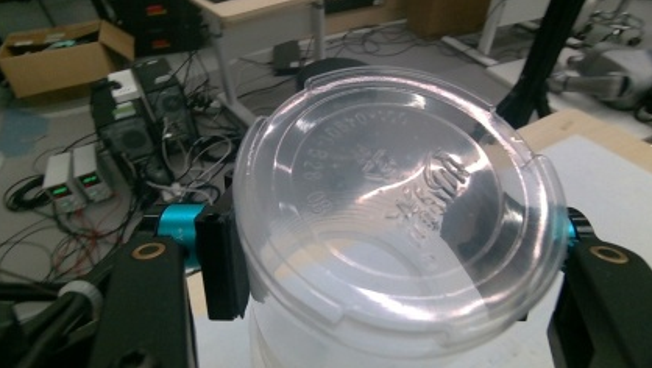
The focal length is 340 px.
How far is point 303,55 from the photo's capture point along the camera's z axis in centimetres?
223.7

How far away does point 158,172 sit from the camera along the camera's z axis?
1.383 m

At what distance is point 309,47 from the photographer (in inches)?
91.32

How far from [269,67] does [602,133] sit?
1.953 metres

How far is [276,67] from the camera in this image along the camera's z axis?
2169mm

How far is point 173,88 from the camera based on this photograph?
1415mm

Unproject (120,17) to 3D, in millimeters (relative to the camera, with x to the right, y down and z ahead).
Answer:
(-1304, -1057, 2137)

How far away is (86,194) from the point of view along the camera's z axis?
136.2 cm

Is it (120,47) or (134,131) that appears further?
(120,47)

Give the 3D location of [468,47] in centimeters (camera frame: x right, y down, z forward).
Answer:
(97.3, -93.0, 229.4)

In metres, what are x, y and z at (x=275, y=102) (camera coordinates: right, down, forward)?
(-0.289, -0.468, 1.935)

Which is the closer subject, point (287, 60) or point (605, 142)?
point (605, 142)

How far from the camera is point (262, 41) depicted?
69.86 inches

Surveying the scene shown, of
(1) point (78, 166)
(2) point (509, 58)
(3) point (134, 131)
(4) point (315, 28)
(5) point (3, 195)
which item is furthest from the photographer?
(2) point (509, 58)

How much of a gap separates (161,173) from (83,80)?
101.3 centimetres

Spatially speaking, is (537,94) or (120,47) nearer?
(537,94)

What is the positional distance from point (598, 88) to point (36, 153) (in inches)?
109.51

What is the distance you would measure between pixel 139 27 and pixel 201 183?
1.454m

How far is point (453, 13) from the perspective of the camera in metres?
2.401

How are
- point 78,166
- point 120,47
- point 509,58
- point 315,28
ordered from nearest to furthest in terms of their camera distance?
1. point 78,166
2. point 315,28
3. point 120,47
4. point 509,58

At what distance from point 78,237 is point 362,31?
229.8cm

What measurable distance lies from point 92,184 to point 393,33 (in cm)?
225.5

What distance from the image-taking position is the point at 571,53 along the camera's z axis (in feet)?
6.900
